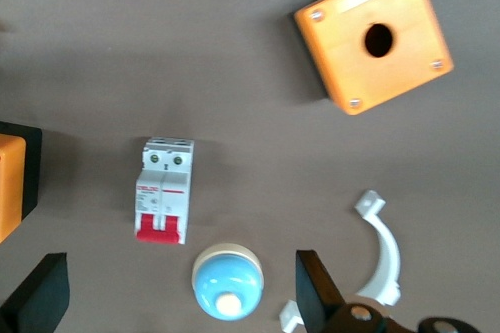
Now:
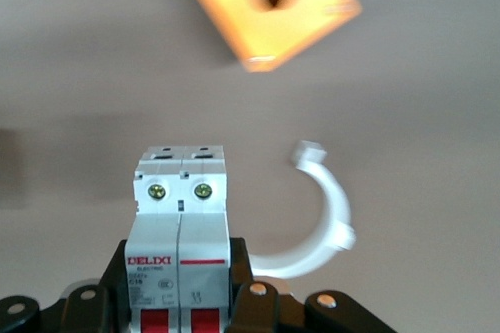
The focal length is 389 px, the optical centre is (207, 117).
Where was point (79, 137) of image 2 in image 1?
[141, 153]
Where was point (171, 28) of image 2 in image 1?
[254, 59]
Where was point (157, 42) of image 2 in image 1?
[238, 71]
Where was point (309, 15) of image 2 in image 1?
[408, 66]
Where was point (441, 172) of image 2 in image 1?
[498, 241]
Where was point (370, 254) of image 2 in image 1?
[413, 317]
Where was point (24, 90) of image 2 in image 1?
[97, 98]
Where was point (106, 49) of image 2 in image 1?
[187, 70]
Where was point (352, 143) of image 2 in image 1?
[412, 198]
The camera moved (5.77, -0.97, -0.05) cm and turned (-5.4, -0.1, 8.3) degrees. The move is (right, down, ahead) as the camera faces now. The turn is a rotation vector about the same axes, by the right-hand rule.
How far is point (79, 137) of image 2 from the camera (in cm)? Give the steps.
Same point in image 1: (141, 153)
Lens distortion: small
Corrected for the turn = (141, 153) rotated by (5.4, 0.1, -8.3) degrees = (145, 125)
Shift in x = 145 - 79 = 66 px
Pixels from centre = 145 - 207 = -62 px
Depth = (focal length · move right - pixels from centre · move ahead) / shift = (389 · 5.77 - (-62) · (-0.05)) / 66 = (2244.53 - 3.1) / 66 = 2241.43 / 66 = 34.0 cm
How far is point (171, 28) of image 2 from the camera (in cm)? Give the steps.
Same point in image 1: (254, 59)
Lens distortion: small
Corrected for the turn = (254, 59) rotated by (5.4, 0.1, -8.3) degrees = (244, 15)
Shift in x = 244 - 171 = 73 px
Pixels from centre = 244 - 207 = 37 px
Depth = (focal length · move right - pixels from centre · move ahead) / shift = (389 · 5.77 - 37 · (-0.05)) / 73 = (2244.53 - (-1.85)) / 73 = 2246.38 / 73 = 30.8 cm
